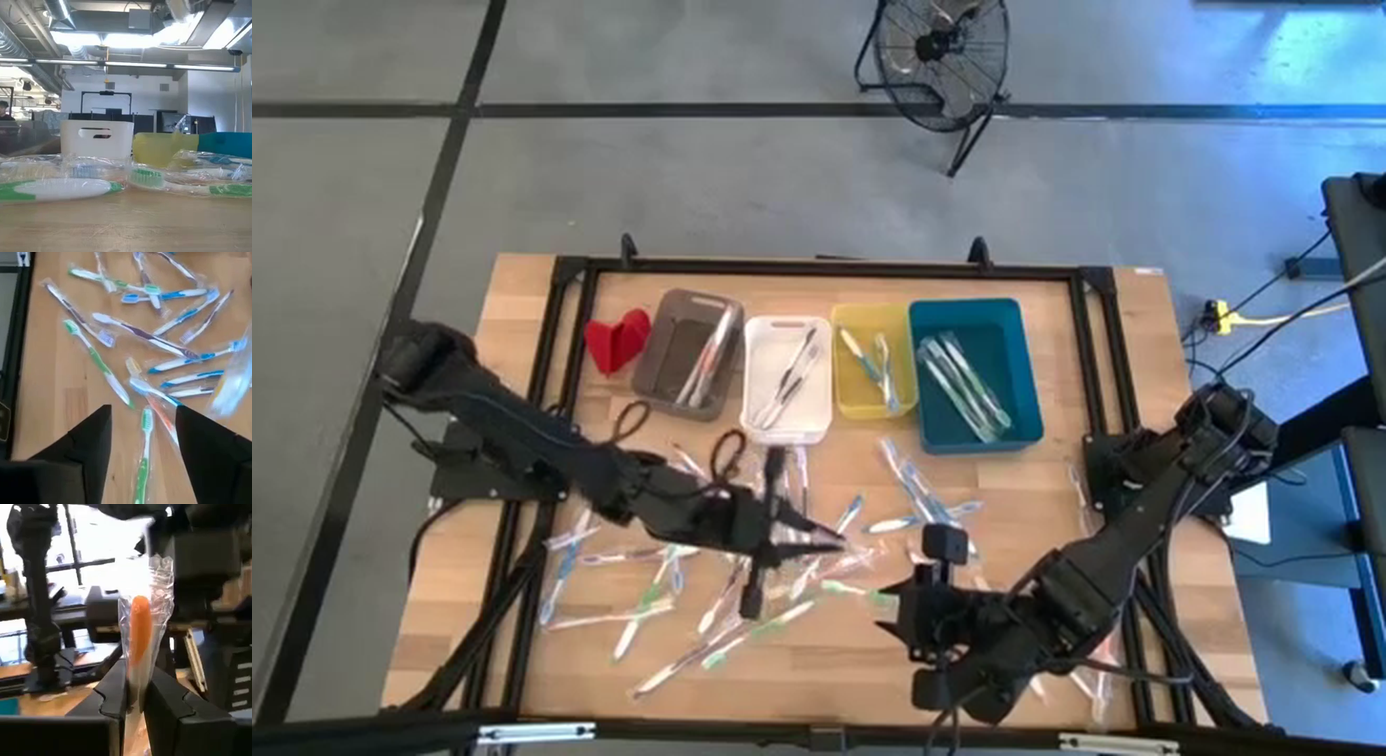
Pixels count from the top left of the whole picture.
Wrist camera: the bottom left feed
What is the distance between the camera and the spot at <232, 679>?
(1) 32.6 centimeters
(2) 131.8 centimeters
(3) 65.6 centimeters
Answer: 3
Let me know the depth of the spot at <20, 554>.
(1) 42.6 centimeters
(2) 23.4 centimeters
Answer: 1
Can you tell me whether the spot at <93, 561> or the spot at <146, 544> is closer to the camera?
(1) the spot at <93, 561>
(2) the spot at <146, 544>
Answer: 2
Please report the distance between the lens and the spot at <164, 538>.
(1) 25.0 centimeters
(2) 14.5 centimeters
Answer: 1
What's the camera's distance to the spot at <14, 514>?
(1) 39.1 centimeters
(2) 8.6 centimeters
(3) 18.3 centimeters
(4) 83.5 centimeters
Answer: 1
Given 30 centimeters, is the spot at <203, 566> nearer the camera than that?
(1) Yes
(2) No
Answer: 1
